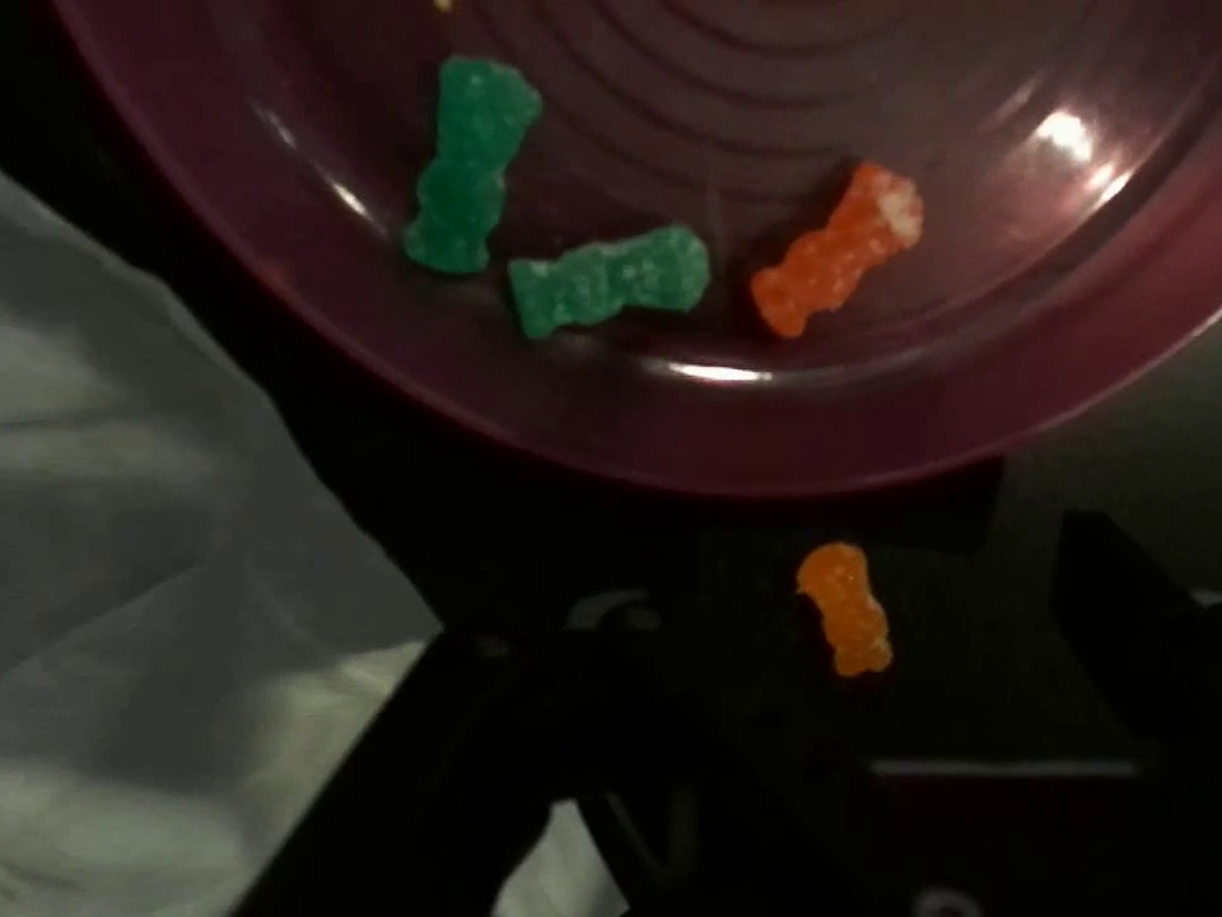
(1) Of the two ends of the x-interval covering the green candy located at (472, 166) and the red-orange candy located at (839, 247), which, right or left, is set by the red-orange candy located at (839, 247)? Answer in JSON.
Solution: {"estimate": "right"}
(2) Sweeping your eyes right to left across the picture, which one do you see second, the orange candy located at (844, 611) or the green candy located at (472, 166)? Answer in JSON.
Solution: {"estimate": "the green candy"}
